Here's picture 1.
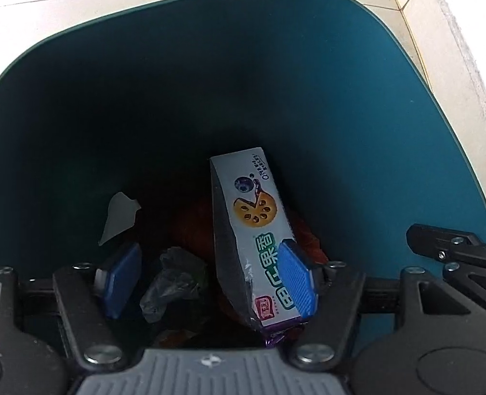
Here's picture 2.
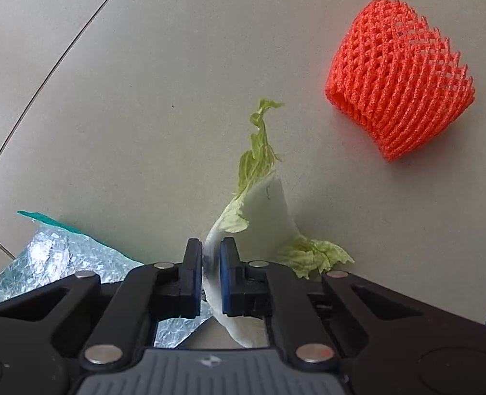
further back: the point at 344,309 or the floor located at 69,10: floor located at 69,10
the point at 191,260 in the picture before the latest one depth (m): 0.359
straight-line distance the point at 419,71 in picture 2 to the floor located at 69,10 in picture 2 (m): 0.256
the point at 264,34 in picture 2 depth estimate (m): 0.240
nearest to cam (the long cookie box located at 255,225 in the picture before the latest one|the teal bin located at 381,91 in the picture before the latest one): teal bin
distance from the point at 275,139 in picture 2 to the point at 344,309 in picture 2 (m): 0.174
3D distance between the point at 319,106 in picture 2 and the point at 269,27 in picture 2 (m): 0.068
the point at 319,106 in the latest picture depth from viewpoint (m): 0.244
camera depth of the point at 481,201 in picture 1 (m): 0.166
